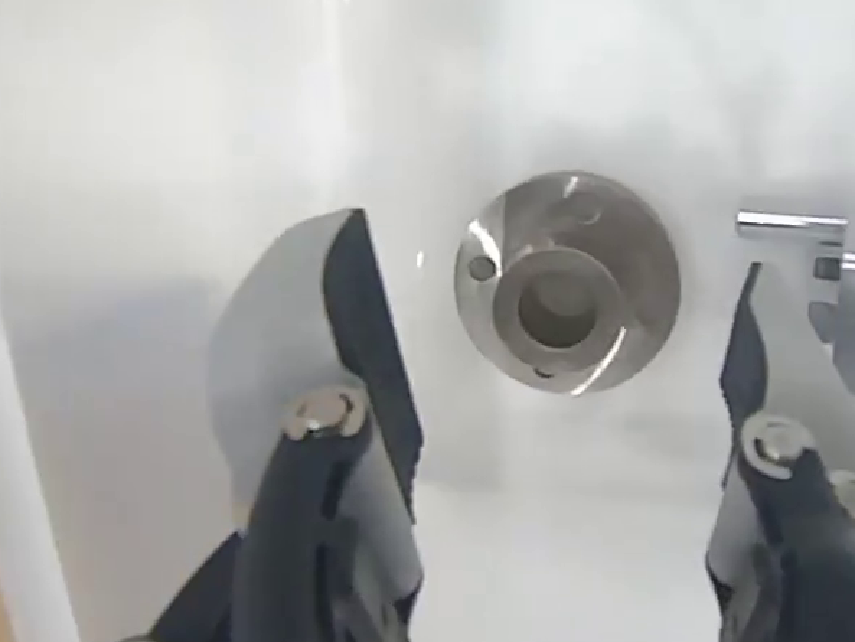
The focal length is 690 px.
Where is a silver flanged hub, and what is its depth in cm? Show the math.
Location: (567, 269)
Endpoints: (489, 204), (647, 362)
Apparent size = √((647 - 489)² + (362 - 204)²) = 223 px
True size ≈ 5.3 cm
Depth = focal length · true size / apparent size = 690 · 5.3 / 223 = 16.4 cm
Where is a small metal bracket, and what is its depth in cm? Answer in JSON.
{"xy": [849, 263], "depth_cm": 14.7}
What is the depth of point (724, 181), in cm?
16.1
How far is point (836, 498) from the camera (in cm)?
8.7
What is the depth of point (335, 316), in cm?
10.6
